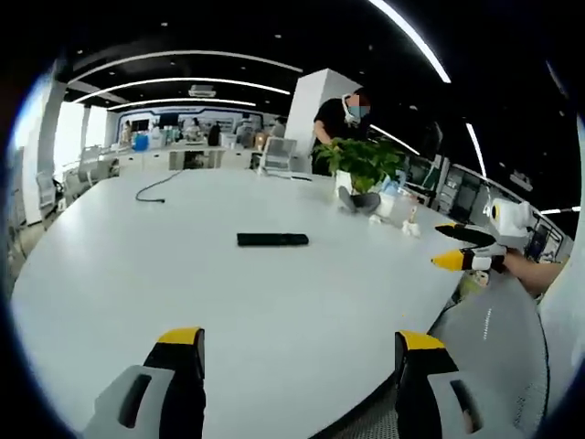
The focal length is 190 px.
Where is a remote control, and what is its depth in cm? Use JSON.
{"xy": [272, 240], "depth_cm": 39.1}
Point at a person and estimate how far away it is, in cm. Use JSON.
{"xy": [340, 123], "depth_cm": 138.1}
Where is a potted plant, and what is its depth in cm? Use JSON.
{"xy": [361, 163], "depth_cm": 69.0}
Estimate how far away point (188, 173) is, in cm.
78.8
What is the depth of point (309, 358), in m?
0.188
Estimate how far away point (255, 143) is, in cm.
261.0
